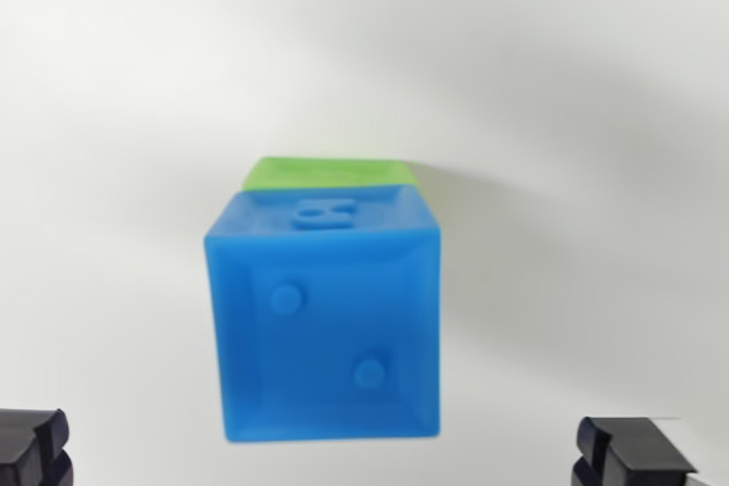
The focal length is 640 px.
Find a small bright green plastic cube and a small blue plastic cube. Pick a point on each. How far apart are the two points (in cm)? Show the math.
Small bright green plastic cube: at (273, 173), depth ~ 21.7 cm
Small blue plastic cube: at (324, 273), depth ~ 14.6 cm
Gap in the image plane ~ 3.8 cm
Depth gap = 21.7 - 14.6 = 7.1 cm
Distance = sqrt(gap in the image plane**2 + depth gap**2) = sqrt(3.8**2 + 7.1**2) = 8.1 cm
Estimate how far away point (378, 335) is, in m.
0.150
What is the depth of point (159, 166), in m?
0.244
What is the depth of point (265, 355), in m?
0.151
